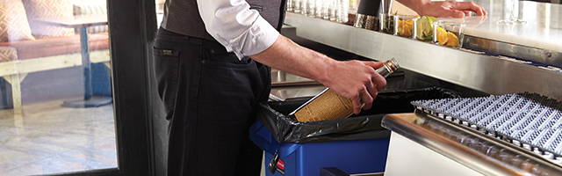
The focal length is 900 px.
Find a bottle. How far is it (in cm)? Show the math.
Location: (334, 101)
Edges: (299, 121), (399, 66)
Size in pixels = sqrt((399 - 299)**2 + (121 - 66)**2) = 114 px
True size ~ 29.5 cm
Depth = focal length * true size / size in pixels = 900 * 29.5 / 114 = 232.9 cm
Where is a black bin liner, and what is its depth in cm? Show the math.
Location: (342, 126)
Edges: (264, 126), (457, 96)
Size in pixels = sqrt((457 - 264)**2 + (126 - 96)**2) = 195 px
True size ~ 49.4 cm
Depth = focal length * true size / size in pixels = 900 * 49.4 / 195 = 228.0 cm
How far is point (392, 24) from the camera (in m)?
2.681
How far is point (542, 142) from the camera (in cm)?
171.2
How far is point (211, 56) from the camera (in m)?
2.490
